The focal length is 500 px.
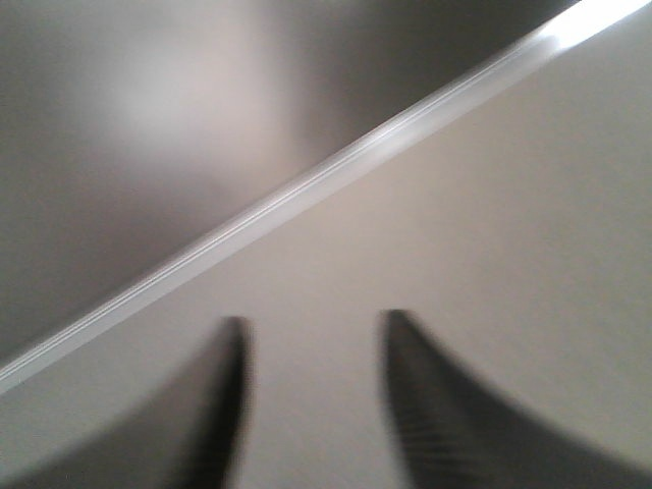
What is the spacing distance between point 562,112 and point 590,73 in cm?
5.6

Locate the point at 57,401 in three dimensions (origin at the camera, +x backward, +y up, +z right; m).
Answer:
(-0.531, -0.187, -0.264)

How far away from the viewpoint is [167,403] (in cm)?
8.6

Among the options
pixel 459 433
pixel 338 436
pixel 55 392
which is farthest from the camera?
pixel 55 392

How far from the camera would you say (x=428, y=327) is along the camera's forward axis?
42.3 centimetres

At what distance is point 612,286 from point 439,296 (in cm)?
13.3

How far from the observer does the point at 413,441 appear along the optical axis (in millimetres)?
91

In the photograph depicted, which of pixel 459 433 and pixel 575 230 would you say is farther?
pixel 575 230

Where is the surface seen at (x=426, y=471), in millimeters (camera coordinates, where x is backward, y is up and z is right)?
(-89, -44, 20)

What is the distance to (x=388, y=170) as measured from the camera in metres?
0.541

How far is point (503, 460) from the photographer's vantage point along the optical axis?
7.5 cm

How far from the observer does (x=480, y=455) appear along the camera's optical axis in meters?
0.083

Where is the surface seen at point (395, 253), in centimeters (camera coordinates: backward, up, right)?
(-48.7, -2.9, 8.2)

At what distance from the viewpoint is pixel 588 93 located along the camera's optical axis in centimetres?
50.0

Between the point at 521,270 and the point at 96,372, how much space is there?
43.3cm

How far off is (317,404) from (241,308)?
13.2 cm

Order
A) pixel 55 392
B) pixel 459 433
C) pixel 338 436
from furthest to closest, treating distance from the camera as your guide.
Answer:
1. pixel 55 392
2. pixel 338 436
3. pixel 459 433

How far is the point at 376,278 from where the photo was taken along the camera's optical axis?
480 millimetres

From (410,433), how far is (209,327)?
1.480ft

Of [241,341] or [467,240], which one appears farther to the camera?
[467,240]

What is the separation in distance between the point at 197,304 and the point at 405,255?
0.227 metres

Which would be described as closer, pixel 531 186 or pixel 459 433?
pixel 459 433

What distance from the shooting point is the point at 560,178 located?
0.461 m
